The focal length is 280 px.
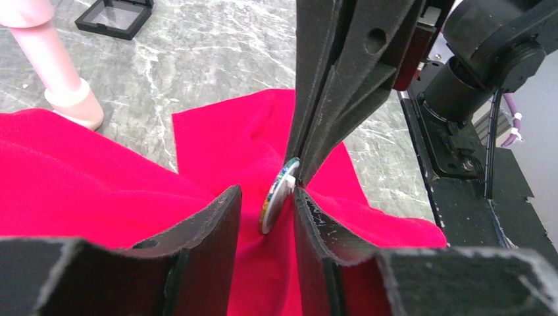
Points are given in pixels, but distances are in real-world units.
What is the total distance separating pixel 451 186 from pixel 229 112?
25.6 centimetres

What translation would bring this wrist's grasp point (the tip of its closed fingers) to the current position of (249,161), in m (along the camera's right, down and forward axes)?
(-0.022, -0.016, 0.127)

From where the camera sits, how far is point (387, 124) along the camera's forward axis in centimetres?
34.6

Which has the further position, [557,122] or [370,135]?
[557,122]

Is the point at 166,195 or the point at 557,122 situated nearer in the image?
the point at 166,195

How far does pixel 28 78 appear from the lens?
30.6 centimetres

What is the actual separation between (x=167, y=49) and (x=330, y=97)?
31.0cm

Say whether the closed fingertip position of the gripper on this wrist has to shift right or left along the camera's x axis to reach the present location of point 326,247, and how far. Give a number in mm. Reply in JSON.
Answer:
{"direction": "right", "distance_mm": 19}

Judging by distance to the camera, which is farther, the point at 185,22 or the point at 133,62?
the point at 185,22

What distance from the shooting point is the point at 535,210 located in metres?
0.301

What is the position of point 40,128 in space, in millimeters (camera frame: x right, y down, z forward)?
(-196, -26, 232)

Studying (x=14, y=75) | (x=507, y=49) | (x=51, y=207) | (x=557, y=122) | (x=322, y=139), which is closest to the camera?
(x=322, y=139)

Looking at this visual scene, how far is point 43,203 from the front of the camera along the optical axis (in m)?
0.210

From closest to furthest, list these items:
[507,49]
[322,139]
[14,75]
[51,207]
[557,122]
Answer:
1. [322,139]
2. [51,207]
3. [507,49]
4. [14,75]
5. [557,122]

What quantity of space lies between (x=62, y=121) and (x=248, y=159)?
162 millimetres

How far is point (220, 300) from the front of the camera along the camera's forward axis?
0.093m

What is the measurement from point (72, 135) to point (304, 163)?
0.209 m

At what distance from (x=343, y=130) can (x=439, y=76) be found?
241mm

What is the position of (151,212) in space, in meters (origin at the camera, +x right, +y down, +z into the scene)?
(-0.098, 0.041, 0.218)

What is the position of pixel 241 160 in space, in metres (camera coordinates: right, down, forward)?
(-0.036, 0.001, 0.278)

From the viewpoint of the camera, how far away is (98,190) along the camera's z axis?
0.224 m

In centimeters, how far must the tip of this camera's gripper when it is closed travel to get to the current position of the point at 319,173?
14.7

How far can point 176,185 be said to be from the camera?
239mm

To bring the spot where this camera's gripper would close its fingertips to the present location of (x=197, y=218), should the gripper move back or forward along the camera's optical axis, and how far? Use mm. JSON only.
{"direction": "back", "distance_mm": 51}

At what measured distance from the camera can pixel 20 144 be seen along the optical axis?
0.721 feet

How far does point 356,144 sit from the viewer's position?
0.321 metres

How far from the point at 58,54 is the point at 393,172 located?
32.0cm
